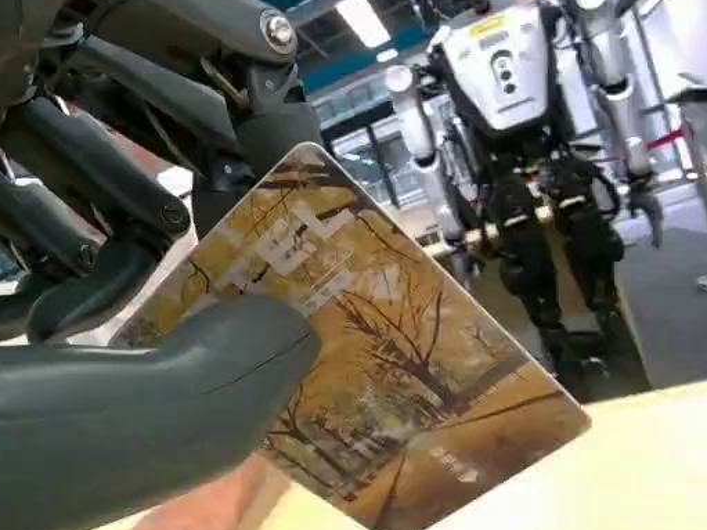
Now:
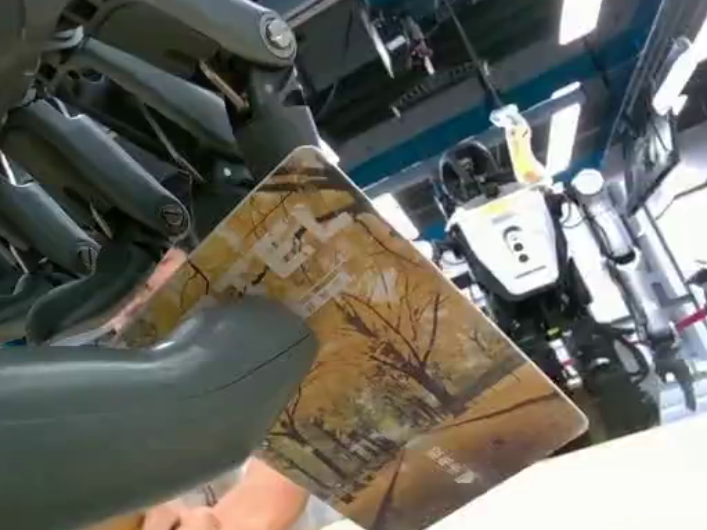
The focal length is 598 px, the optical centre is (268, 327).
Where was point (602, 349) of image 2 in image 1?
[580, 188]
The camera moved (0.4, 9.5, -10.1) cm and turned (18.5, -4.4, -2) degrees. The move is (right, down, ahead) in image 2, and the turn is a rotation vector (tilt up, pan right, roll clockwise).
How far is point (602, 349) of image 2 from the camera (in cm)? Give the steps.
In image 1: (580, 188)
Lens distortion: small
Without the rotation = (580, 188) rotated by (-18.5, 4.4, 2) degrees = (636, 394)
Disparity in y = 394 - 349 = 45 px
Pixels from centre = 394 - 327 = 67 px
Depth = (focal length * move down - pixels from centre * move ahead) / disparity = (598 * 9.5 - 67 * (-10.1)) / 45 = (5681 - (-676.7)) / 45 = 6357.7 / 45 = 141.3 cm
